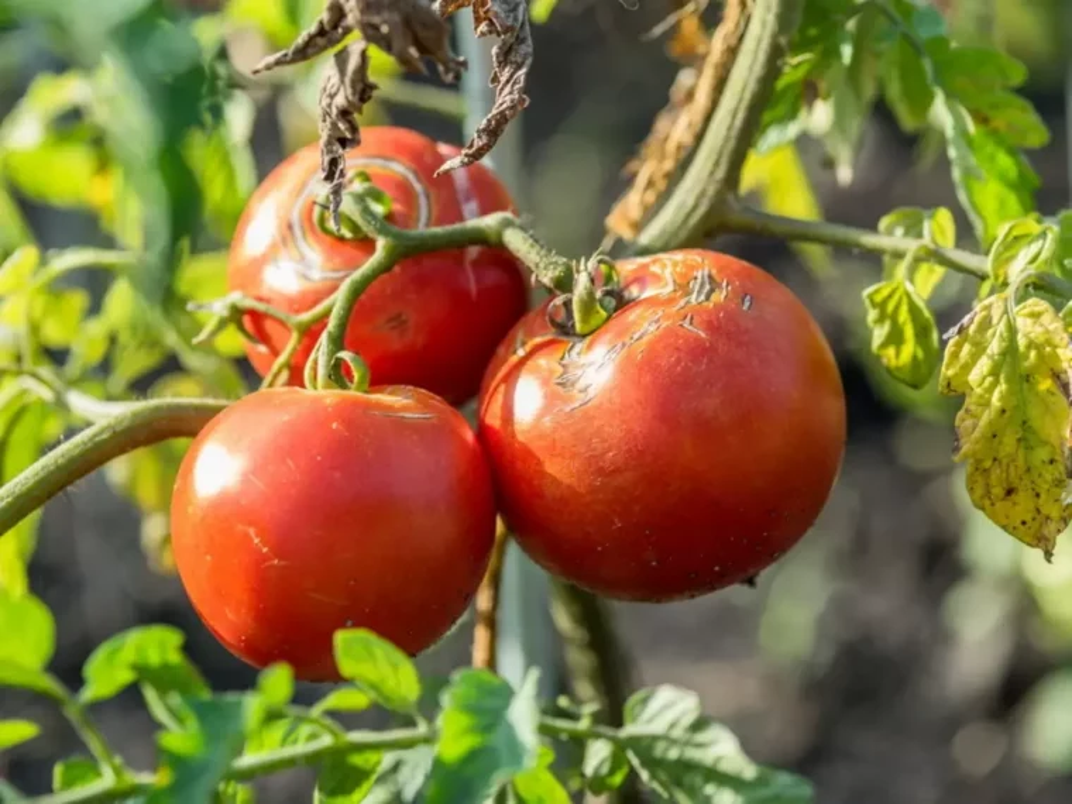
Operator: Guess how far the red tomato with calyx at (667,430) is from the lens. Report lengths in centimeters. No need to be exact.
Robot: 45 centimeters
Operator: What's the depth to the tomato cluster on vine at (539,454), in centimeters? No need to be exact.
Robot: 46 centimeters
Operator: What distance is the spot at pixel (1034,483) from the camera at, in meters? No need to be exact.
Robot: 0.46 meters
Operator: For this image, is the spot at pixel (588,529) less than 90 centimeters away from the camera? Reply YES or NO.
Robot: YES
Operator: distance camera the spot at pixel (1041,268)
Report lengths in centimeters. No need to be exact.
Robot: 46 centimeters
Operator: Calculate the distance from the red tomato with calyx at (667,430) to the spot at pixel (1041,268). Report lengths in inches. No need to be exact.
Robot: 3 inches
